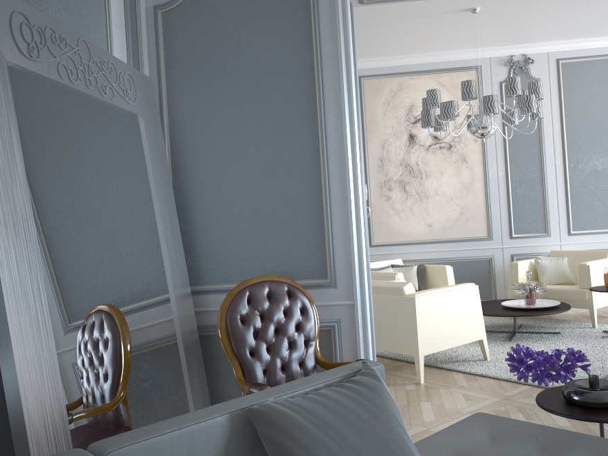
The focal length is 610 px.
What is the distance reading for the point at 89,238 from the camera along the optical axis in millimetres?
2062

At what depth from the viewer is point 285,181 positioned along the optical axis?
9.69 feet

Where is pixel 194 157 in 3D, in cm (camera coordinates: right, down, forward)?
(-54, -35, 301)

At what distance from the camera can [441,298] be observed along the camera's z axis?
13.2 feet

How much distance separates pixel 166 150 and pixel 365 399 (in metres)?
1.95

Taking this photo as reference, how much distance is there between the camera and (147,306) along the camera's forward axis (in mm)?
2434

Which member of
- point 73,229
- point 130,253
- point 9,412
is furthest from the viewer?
point 130,253

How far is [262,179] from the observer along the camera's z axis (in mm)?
2970

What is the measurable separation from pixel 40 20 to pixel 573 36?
219 inches

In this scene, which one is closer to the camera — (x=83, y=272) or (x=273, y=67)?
(x=83, y=272)

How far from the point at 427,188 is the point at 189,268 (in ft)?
13.0

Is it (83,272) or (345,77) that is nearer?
(83,272)

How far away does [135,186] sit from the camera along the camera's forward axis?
2.52 meters

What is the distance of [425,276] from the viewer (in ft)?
19.6

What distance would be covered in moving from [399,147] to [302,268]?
12.5ft

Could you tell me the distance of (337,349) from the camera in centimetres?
293

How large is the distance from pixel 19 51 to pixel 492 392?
301 centimetres

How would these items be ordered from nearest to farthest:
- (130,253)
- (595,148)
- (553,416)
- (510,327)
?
(130,253), (553,416), (510,327), (595,148)

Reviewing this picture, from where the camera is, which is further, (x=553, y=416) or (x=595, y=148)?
(x=595, y=148)

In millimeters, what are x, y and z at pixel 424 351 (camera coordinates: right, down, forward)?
(768, 782, 3883)

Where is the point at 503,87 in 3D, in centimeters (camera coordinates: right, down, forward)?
(208, -147, 631)

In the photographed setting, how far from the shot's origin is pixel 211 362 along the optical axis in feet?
9.91

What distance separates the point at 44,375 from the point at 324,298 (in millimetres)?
1517
